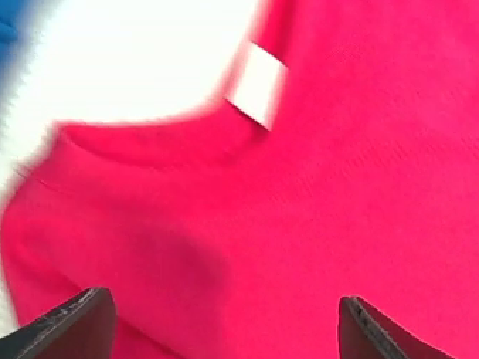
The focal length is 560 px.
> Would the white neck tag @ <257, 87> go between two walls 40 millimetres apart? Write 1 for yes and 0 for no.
1
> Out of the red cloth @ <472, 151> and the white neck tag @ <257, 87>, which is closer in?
the white neck tag
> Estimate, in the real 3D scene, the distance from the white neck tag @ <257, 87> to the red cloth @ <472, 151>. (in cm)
approx. 11.0 centimetres
